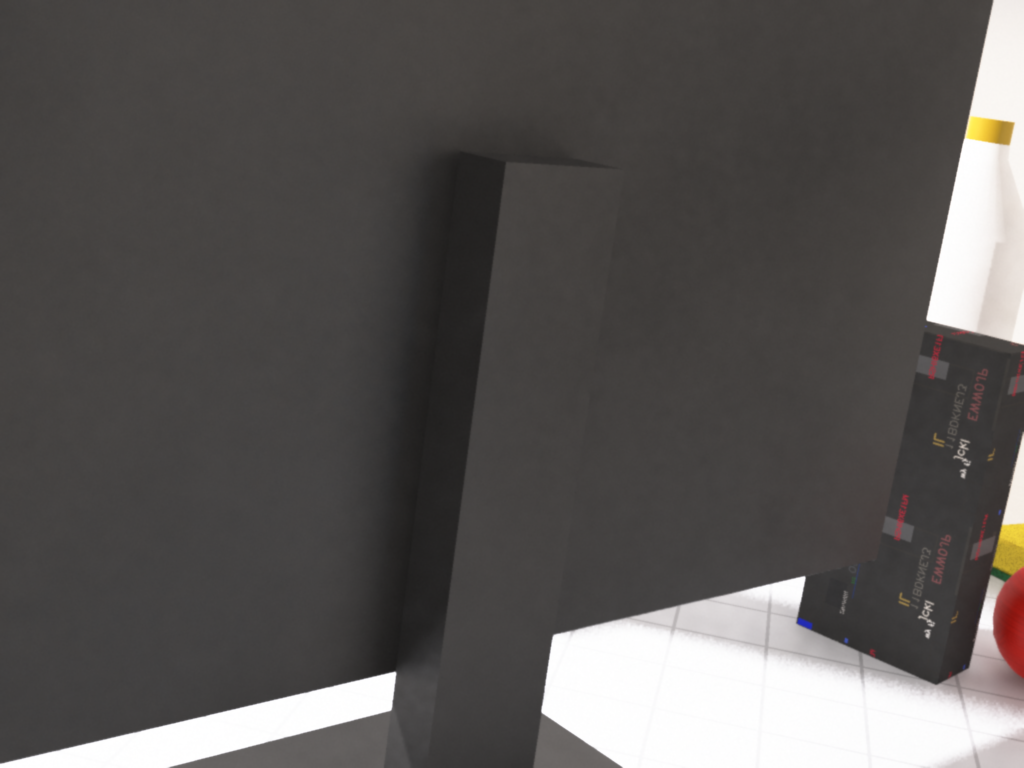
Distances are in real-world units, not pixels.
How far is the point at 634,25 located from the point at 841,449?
0.846 feet

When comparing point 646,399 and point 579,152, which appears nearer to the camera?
point 579,152

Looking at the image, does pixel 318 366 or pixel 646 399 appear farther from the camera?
pixel 646 399

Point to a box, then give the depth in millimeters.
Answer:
(934, 513), 773 millimeters

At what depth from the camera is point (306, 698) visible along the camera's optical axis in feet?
2.192

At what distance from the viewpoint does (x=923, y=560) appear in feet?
2.559

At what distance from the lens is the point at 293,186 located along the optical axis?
17.20 inches

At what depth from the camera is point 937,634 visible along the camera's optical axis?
778 mm

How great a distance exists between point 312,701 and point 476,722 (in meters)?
0.170

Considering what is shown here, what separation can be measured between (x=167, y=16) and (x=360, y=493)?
17.7 centimetres

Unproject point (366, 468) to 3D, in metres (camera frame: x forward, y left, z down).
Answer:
(0.487, 0.051, 0.030)

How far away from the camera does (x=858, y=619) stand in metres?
0.812

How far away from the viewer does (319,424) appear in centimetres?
46.8

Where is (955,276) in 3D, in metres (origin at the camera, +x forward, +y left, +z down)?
(0.936, -0.300, -0.073)

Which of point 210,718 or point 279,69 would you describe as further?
point 210,718

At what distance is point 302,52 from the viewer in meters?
0.426

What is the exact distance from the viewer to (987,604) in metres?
0.920

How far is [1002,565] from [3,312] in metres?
0.772
